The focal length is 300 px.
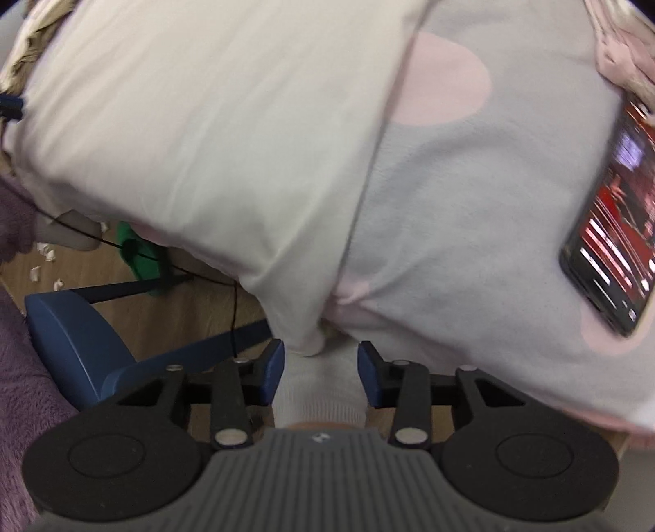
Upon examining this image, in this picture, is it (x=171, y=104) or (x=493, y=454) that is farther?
(x=171, y=104)

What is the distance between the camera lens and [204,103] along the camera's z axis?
17.6 cm

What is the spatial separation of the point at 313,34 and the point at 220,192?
0.431 feet

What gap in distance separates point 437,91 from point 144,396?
0.206 metres

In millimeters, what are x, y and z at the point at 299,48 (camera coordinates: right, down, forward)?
(-15, -156, 168)

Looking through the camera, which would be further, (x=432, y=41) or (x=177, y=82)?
(x=177, y=82)

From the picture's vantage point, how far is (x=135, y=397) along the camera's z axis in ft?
0.227

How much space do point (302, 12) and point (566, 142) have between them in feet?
0.679

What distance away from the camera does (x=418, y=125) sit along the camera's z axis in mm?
154

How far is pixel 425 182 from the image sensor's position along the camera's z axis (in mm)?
155

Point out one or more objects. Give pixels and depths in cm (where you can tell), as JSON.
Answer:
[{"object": "phone", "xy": [610, 228]}, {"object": "dotted cloth", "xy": [470, 213], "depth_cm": 14.8}, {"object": "blue chair", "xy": [73, 339]}]

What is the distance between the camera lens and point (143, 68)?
19.1cm

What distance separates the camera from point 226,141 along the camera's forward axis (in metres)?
0.172

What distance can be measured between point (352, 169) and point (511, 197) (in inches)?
3.61

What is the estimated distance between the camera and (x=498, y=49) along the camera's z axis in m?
0.143

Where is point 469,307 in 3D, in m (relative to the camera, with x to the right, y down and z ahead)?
(0.078, 0.017, 0.149)

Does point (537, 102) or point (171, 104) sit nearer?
point (537, 102)

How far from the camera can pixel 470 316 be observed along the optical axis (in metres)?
0.150
